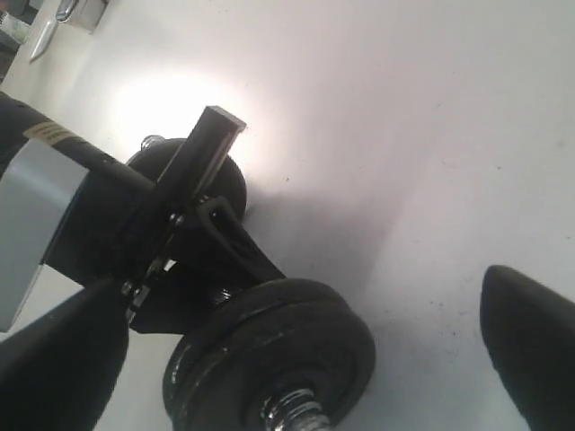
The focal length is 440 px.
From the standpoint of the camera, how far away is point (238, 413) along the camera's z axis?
0.161m

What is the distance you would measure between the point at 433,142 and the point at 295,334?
0.136 m

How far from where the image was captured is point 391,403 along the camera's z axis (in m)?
0.204

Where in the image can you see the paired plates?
(270, 360)

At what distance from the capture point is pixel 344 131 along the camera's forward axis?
289mm

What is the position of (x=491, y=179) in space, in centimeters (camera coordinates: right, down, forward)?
(9.7, -0.8, 21.1)

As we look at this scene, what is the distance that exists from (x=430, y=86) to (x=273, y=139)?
125mm

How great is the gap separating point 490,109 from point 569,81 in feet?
0.113

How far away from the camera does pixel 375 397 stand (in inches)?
8.29

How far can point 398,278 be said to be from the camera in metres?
0.225

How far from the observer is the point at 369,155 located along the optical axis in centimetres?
26.7

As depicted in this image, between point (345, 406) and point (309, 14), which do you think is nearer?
point (345, 406)

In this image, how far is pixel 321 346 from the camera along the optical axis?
0.168 metres

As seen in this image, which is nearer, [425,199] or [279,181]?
[425,199]

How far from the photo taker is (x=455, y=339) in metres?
0.196

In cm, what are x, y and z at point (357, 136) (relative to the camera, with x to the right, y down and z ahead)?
(4.5, -3.8, 28.0)

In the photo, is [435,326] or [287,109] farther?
[287,109]

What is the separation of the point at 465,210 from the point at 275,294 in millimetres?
106
